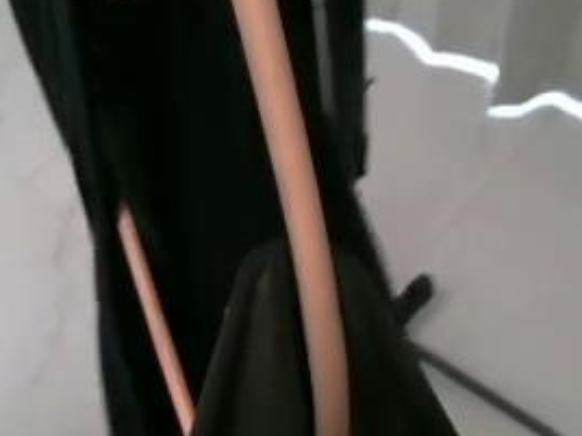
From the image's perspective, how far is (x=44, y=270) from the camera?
1383 mm

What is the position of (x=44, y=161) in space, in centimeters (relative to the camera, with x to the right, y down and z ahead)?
(-55.7, -12.8, 157.4)

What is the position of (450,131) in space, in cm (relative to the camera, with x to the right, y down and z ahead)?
(33.0, -17.8, 152.0)

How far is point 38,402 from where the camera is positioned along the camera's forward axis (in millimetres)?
1201

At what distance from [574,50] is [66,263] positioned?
42.46 inches

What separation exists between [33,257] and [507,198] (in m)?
0.946

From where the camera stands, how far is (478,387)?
1.158 m

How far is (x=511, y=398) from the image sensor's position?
1143 mm

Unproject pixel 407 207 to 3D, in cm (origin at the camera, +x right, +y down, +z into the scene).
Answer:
(22.5, -1.9, 141.1)

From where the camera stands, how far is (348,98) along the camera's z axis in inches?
30.34

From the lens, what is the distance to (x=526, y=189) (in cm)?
140.7

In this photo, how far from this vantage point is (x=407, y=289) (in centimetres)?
126.1

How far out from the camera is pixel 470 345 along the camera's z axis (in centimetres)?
120.9

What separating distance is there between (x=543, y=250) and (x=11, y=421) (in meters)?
1.000

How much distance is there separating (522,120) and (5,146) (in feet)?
3.750

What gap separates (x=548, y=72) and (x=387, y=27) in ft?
1.334

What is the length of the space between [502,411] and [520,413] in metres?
0.026

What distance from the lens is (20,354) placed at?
1266 mm
